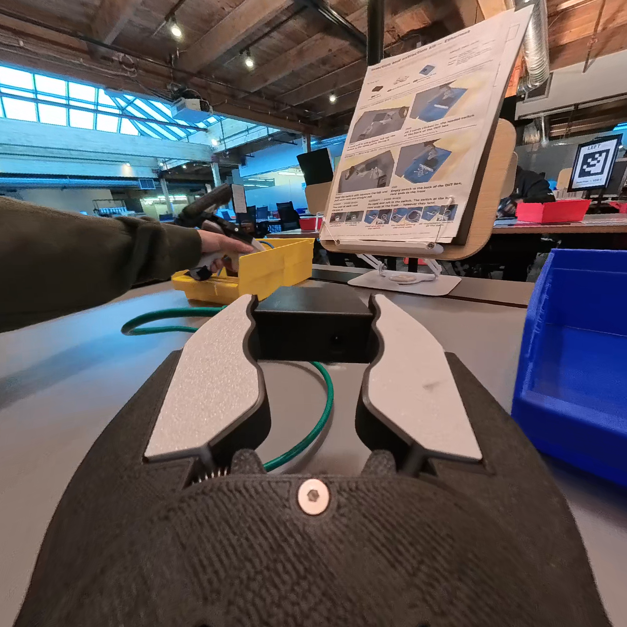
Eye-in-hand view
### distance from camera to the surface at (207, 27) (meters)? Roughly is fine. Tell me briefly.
In this image, the depth of the surface at (207, 27) is roughly 3.84 meters.

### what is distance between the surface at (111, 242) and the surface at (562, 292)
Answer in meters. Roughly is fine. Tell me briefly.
Straight-line distance, the surface at (111, 242) to the surface at (562, 292): 0.59 meters.

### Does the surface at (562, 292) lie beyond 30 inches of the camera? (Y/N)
N

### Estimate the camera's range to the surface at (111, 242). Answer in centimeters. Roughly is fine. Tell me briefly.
The estimated depth of the surface at (111, 242) from the camera is 34 centimeters.

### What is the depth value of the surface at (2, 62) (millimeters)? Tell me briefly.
The surface at (2, 62) has a depth from the camera of 3297 millimeters.

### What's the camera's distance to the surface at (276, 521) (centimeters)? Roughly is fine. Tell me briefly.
The camera sees the surface at (276, 521) at a depth of 5 centimeters.

